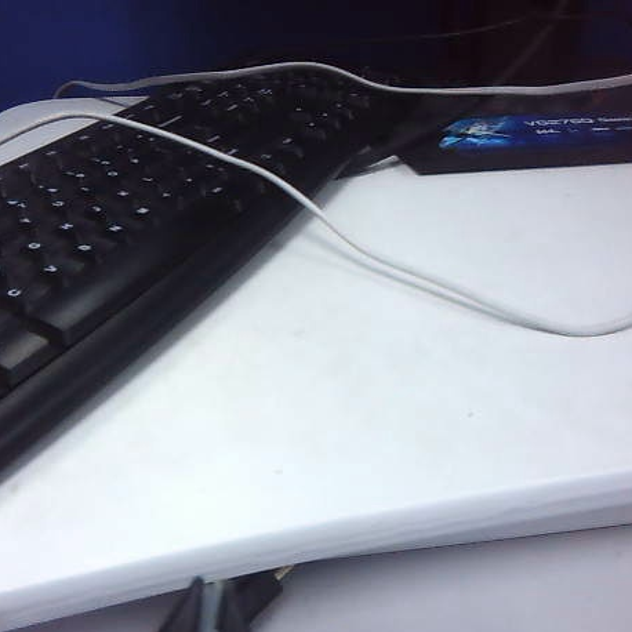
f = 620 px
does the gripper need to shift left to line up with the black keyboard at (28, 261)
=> yes
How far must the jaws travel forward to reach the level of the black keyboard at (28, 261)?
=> 16.0cm along the approach axis.
